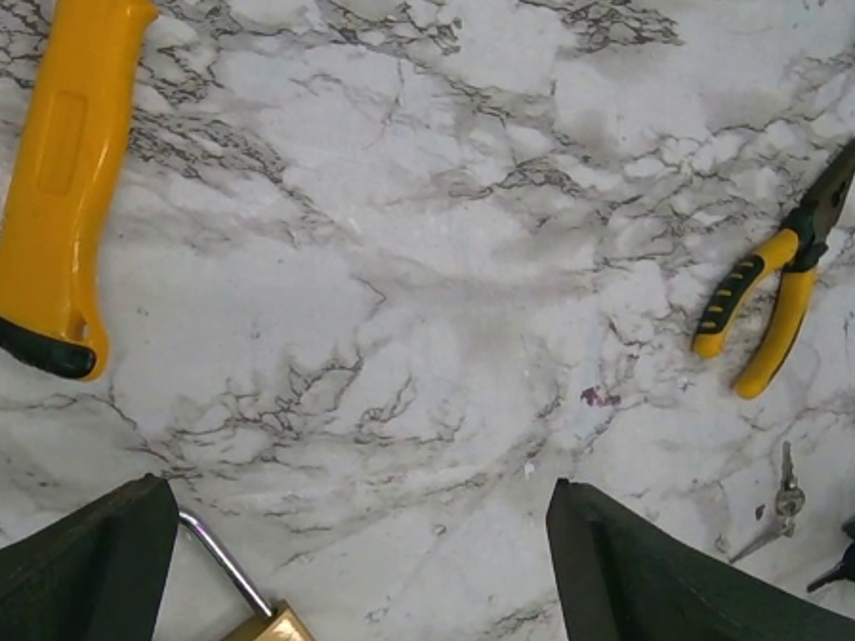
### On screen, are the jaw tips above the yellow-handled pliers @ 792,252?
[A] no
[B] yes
A

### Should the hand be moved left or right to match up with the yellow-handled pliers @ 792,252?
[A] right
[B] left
A

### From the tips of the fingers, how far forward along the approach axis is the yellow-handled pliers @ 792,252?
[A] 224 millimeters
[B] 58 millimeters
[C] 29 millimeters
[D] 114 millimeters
A

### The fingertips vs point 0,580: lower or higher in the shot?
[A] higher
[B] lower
A

